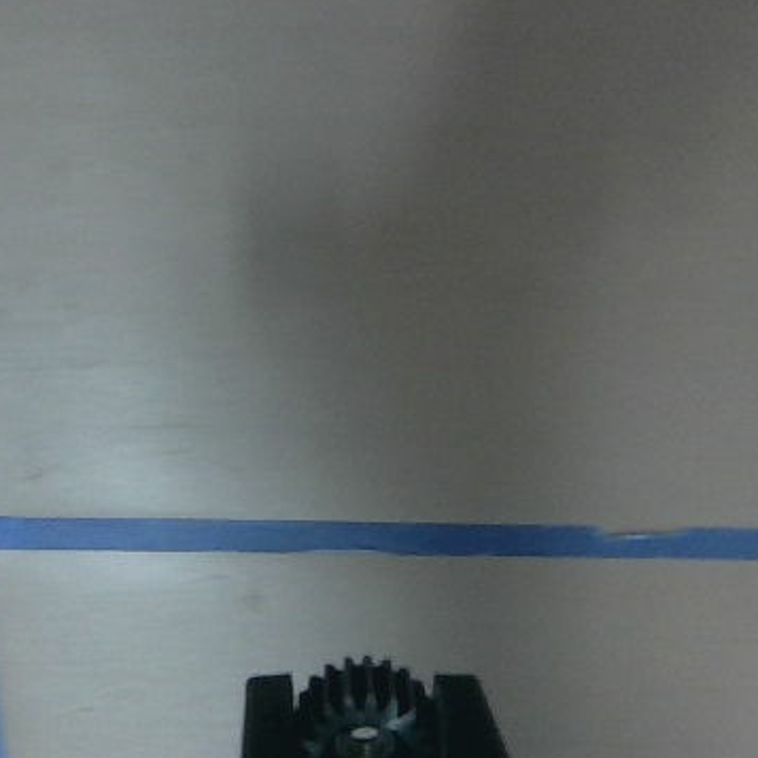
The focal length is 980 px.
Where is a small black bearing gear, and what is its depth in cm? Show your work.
Position in the image: (368, 718)
Opposite edges: (301, 744), (434, 730)
Apparent span = √((434 − 301)² + (744 − 730)²) = 134 px
True span ≈ 1.9 cm
Depth = focal length × true span ÷ apparent span = 980 × 1.9 ÷ 134 = 13.9 cm
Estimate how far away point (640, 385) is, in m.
0.26
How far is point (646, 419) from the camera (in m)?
0.27
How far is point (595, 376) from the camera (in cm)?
26.1
